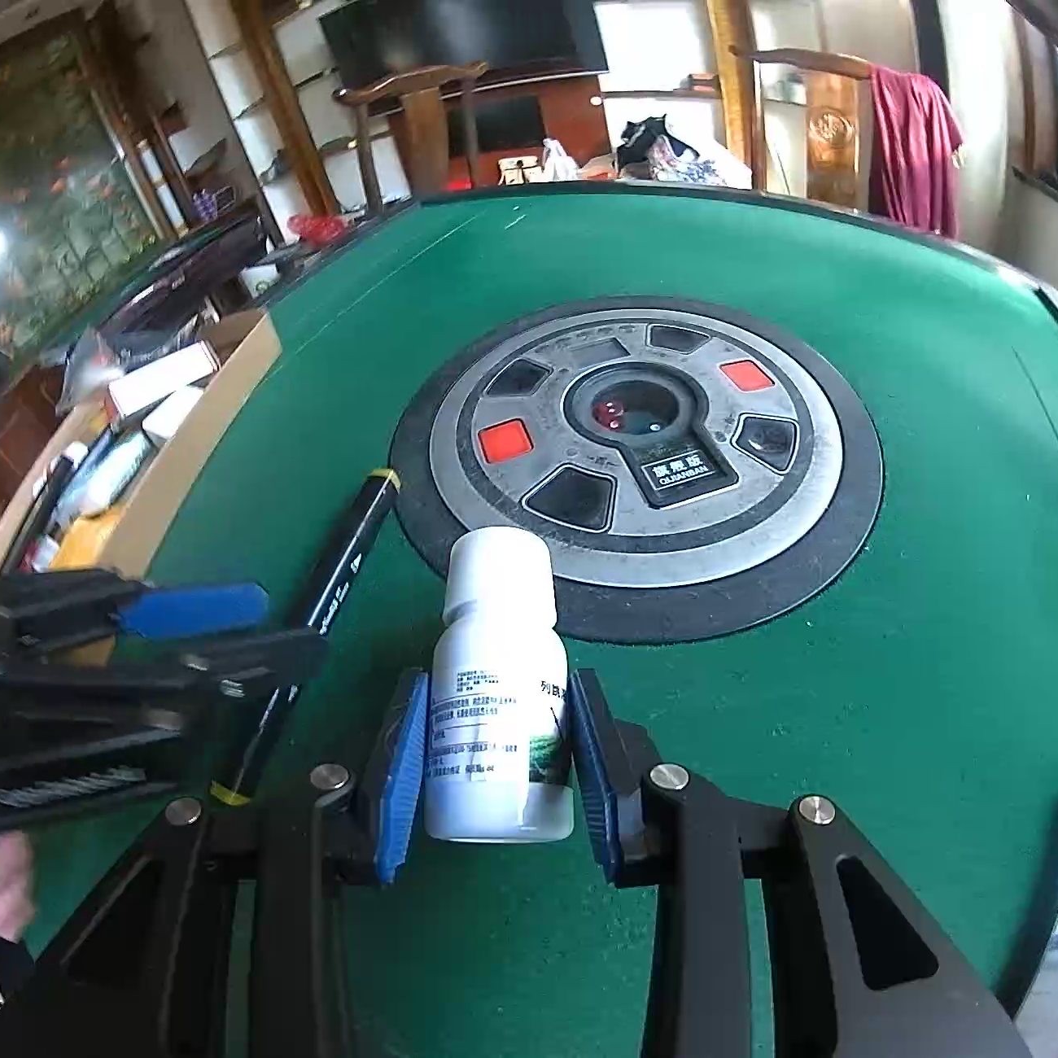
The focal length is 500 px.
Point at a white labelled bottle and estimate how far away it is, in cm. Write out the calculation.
Position in the image: (496, 692)
Edges: (430, 685), (566, 685)
Size in pixels = 566 - 430 = 136 px
True size ≈ 3.1 cm
Depth = focal length × true size / size in pixels = 500 × 3.1 / 136 = 11.4 cm
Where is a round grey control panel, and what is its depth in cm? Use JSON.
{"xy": [635, 448], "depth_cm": 20.0}
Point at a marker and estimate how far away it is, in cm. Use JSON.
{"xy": [342, 570], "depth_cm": 18.5}
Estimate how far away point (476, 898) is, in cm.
11.5
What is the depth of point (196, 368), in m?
0.309
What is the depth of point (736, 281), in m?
0.275
